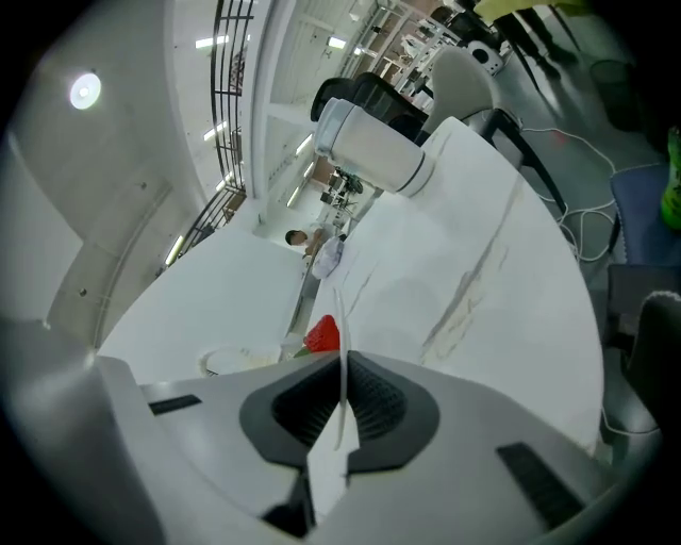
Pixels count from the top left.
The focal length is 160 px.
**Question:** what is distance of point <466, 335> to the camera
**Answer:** 0.3 ft

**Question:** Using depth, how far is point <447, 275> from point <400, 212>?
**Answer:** 0.6 ft

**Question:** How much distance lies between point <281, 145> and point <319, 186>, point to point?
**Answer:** 10.3 ft

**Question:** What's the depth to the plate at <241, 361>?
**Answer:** 5.1 ft

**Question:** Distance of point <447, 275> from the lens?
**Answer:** 0.4 ft

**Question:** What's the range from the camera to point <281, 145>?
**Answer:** 11.1 ft

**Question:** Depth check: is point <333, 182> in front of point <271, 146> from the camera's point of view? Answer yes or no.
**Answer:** no

